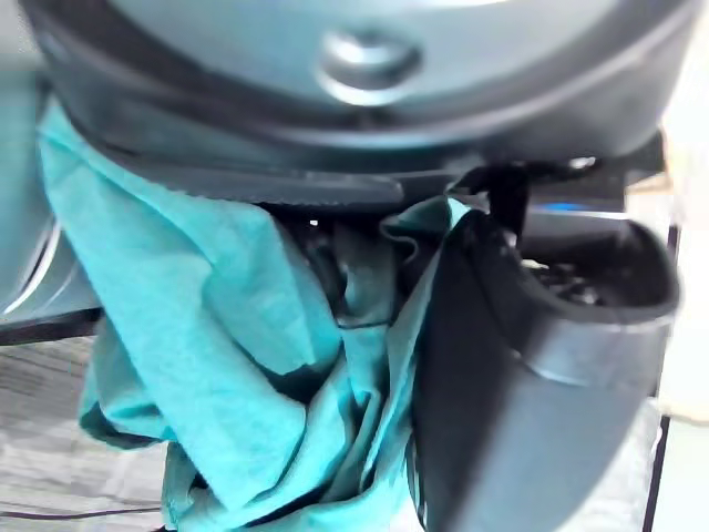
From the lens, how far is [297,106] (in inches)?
1.77

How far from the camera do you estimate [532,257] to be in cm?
5.3

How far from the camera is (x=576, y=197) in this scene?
0.050 m

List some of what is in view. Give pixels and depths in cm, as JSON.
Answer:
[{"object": "teal cloth", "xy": [212, 367], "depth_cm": 7.0}]

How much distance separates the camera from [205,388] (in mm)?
71

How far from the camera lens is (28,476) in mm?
495

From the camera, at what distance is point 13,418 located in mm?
487

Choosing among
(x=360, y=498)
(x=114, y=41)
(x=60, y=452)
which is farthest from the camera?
(x=60, y=452)

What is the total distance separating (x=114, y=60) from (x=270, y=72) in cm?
2.0

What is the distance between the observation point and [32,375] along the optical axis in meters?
0.502

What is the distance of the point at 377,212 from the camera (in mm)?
73

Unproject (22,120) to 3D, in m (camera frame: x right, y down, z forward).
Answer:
(-0.155, -0.073, 0.142)

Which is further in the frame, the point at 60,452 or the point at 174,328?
the point at 60,452

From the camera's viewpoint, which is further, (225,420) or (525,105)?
(225,420)

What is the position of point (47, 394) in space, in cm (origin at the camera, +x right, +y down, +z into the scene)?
(-51.0, 17.2, 51.3)

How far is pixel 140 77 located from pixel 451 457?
77mm

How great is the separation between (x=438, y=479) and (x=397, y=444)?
18 millimetres

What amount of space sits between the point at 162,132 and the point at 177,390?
50 millimetres
